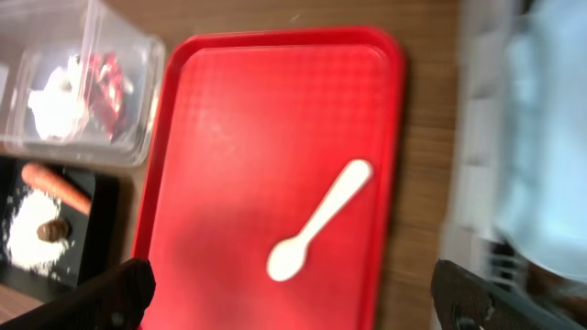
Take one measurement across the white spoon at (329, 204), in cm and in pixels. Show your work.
Physical span ≈ 16.0 cm
Edge pixels: (271, 277), (365, 160)
Span in pixels = √((365 - 271)² + (277 - 160)²) = 150 px
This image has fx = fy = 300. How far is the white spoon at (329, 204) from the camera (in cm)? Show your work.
Distance from the camera = focal length · physical span / span in pixels = 300 · 16.0 / 150 = 32.0 cm
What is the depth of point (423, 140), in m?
0.293
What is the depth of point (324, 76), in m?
0.334
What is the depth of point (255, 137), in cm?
35.4
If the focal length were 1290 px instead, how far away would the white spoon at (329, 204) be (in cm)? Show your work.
Distance from the camera = focal length · physical span / span in pixels = 1290 · 16.0 / 150 = 137.6 cm
